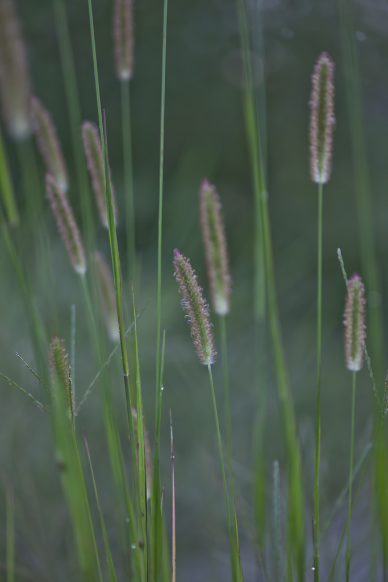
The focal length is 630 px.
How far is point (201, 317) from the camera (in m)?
0.207
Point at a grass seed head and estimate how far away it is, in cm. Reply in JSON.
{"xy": [215, 247], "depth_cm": 24.5}
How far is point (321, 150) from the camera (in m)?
0.238
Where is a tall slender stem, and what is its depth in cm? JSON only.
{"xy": [317, 398], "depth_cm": 20.2}
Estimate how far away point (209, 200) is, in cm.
23.4
